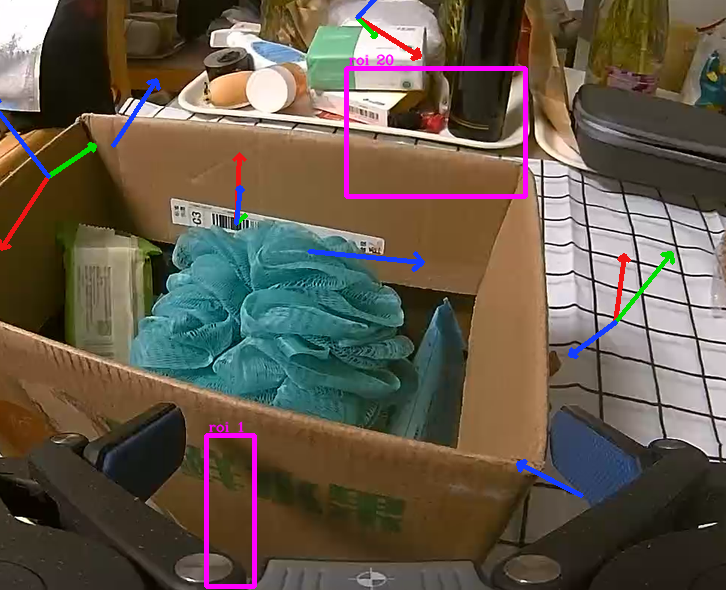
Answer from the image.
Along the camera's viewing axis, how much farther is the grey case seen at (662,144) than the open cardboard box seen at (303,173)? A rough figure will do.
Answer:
19 centimetres
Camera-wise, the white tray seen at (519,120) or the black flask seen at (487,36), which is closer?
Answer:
the black flask
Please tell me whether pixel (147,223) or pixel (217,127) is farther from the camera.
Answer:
pixel (147,223)
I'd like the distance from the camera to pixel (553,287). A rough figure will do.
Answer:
43 centimetres
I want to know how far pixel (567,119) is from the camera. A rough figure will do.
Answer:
56 centimetres
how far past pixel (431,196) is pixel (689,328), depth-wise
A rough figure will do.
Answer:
13 centimetres
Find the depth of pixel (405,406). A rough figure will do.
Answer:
24 centimetres
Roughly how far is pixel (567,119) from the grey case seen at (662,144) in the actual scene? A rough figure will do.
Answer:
12 centimetres
